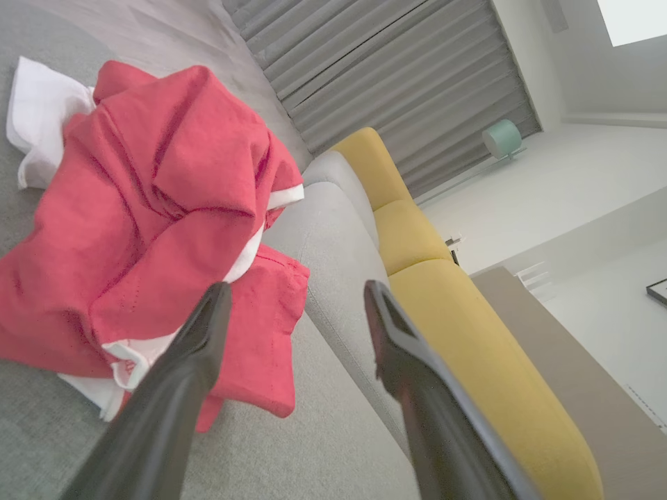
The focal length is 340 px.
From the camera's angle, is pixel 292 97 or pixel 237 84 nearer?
pixel 237 84

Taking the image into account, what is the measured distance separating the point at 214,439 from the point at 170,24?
198.4 centimetres

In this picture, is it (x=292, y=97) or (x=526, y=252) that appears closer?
(x=526, y=252)

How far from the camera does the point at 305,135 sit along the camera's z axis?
3.526m

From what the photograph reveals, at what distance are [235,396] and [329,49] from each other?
143.90 inches

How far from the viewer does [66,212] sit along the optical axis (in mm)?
122

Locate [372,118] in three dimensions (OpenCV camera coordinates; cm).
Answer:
(37.4, -130.3, 347.2)

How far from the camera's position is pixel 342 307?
69.1 centimetres

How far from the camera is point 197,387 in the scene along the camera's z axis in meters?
0.071

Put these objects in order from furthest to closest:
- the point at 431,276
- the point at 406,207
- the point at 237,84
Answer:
the point at 406,207 > the point at 237,84 > the point at 431,276

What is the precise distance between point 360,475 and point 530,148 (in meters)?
3.556

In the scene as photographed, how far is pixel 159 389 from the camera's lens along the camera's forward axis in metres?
0.063

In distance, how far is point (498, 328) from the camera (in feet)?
3.808

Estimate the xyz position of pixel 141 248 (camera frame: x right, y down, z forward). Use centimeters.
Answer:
(-9.2, -0.1, 15.3)

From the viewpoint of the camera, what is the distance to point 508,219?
2322mm

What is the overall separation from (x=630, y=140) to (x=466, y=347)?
2.260 meters

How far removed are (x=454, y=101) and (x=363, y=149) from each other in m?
1.243

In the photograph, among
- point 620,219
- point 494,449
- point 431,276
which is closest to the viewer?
point 494,449

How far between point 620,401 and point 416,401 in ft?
4.426

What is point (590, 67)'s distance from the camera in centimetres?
287.4

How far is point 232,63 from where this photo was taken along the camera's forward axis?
234.2cm

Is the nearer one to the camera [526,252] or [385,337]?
[385,337]

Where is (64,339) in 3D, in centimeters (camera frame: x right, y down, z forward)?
(-10.2, 3.4, 11.6)
